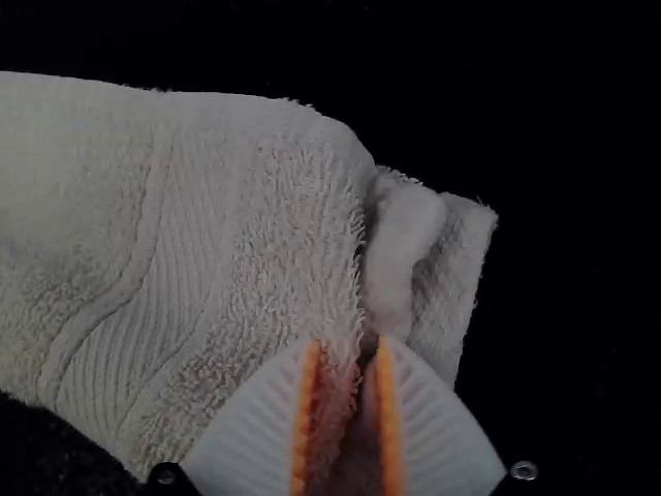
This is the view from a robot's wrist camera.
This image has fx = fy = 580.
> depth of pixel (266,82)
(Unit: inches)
6 in.
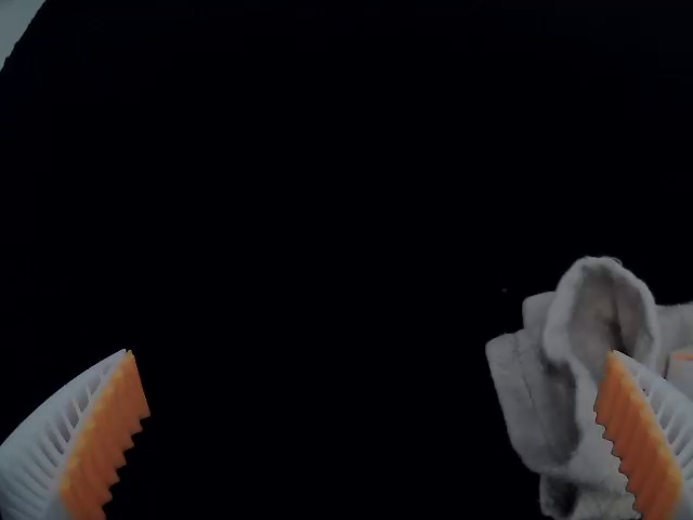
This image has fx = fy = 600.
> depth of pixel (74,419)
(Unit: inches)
4 in.
